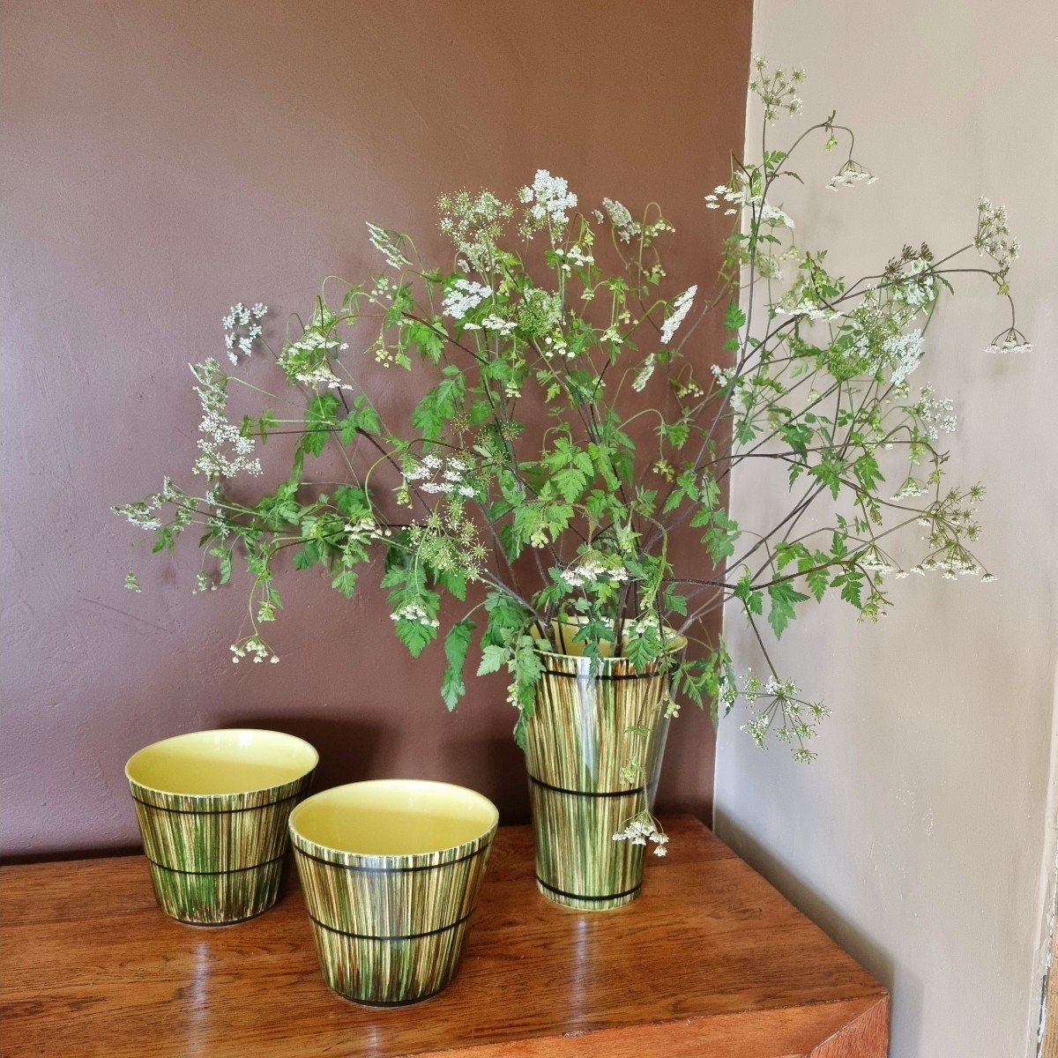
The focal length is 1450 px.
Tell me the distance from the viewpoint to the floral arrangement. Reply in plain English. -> Its depth is about 128 cm.
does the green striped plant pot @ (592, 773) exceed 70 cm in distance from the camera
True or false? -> true
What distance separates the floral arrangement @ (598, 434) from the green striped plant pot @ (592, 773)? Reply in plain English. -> Straight line: 31 cm.
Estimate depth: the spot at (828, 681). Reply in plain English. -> Approximately 141 cm.
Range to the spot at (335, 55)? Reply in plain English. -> 145 cm.
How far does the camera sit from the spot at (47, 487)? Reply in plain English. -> Its depth is about 142 cm.
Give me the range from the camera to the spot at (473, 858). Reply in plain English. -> I'd say 120 cm.
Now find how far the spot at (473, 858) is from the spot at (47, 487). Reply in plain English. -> They're about 57 cm apart.
